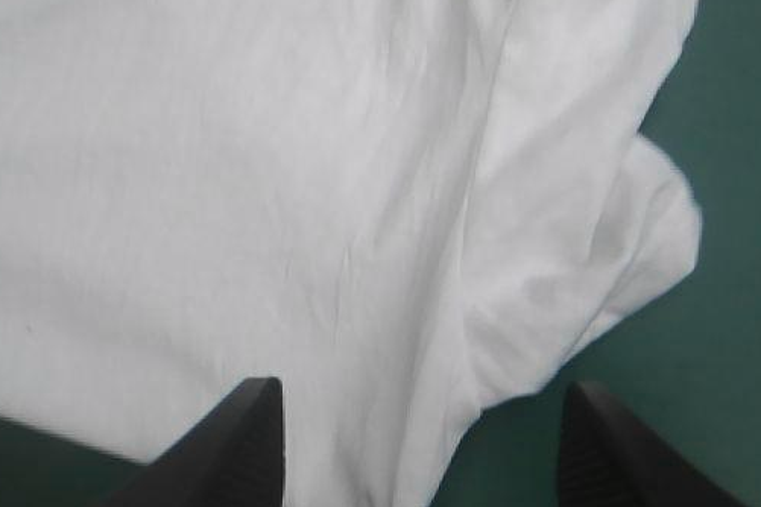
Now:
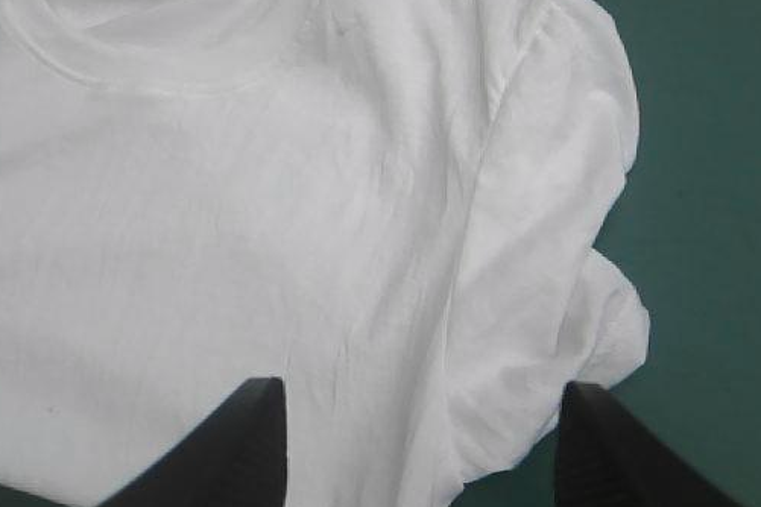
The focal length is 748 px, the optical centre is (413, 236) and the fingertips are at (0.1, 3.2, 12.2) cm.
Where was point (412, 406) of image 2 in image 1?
[422, 323]
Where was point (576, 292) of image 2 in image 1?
[616, 186]
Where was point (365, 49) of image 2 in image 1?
out of view
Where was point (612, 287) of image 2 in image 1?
[660, 180]
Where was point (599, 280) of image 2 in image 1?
[644, 171]
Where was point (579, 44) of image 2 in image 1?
out of view
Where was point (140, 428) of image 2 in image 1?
[126, 349]
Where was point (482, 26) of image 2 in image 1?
out of view
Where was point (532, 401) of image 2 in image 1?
[561, 316]
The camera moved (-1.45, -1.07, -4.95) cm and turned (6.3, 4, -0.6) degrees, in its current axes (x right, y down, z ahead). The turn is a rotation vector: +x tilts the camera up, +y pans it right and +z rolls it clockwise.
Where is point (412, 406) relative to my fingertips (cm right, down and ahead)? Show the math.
Match in image 1: (422, 323)
Lens distortion: small
Without the rotation = (422, 323) rotated by (-6.3, -4, 0.6) degrees = (368, 408)
Shift in x = 368 - 412 = -44 px
Pixels from centre = 368 - 413 = -45 px
Depth = (focal length * move right - pixels from centre * move ahead) / shift = (748 * (-1.45) - (-45) * (-4.95)) / (-44) = (-1084.6 - 222.75) / (-44) = -1307.35 / (-44) = 29.7 cm
Right of the camera = (x - centre x) * depth / focal length = (412 - 413) * 29.7 / 748 = 0.0 cm
Down from the camera = (y - centre y) * depth / focal length = (406 - 236) * 29.7 / 748 = 6.8 cm
Offset = (right, down, depth) - fingertips = (0.0, 6.8, 29.7) - (0.1, 3.2, 12.2) = (-0.1, 3.6, 17.5) cm
Between the fingers? no
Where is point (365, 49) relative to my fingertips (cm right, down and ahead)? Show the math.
Match in image 1: out of view, so can't triangulate
Depth by eye: about 34.0 cm
Right of the camera = (x - centre x) * depth / focal length = (365 - 413) * 34.0 / 748 = -2.2 cm
Down from the camera = (y - centre y) * depth / focal length = (49 - 236) * 34.0 / 748 = -8.5 cm
Offset = (right, down, depth) - fingertips = (-2.2, -8.5, 34.0) - (0.1, 3.2, 12.2) = (-2.3, -11.7, 21.8) cm
Between the fingers? no
